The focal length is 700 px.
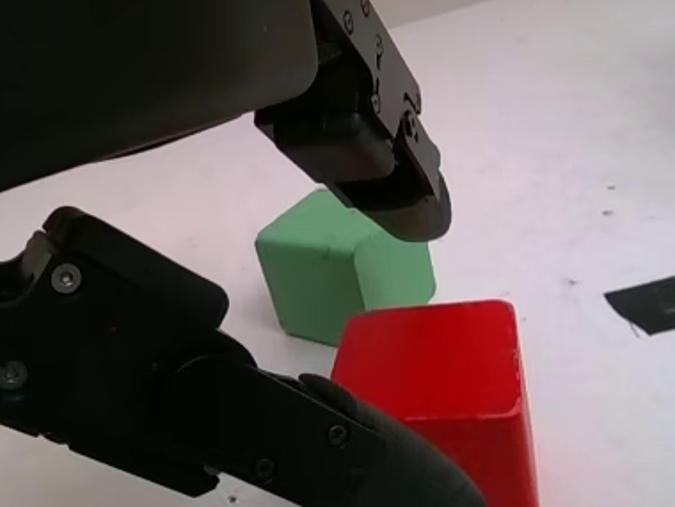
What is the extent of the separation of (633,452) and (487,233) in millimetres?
130

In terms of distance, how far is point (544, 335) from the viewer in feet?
0.845

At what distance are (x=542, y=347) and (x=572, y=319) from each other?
0.059ft

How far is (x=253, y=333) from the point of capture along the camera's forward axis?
291 mm

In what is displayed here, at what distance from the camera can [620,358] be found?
238 millimetres

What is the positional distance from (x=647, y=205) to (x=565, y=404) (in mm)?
119

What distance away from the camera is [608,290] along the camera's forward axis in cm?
26.8

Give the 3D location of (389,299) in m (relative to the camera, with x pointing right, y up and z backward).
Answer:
(0.018, -0.017, -0.255)

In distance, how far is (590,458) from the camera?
206 mm

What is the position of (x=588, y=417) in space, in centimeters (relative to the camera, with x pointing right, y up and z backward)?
(7.5, -4.9, -22.0)

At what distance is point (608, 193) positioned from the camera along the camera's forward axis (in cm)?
32.0

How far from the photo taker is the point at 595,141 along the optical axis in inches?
14.20

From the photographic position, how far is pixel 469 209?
33.7 centimetres

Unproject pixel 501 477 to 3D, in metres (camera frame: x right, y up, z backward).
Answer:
(0.037, -0.051, -0.164)

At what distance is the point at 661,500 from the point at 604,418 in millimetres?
33

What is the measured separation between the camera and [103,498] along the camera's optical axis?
23.0 cm
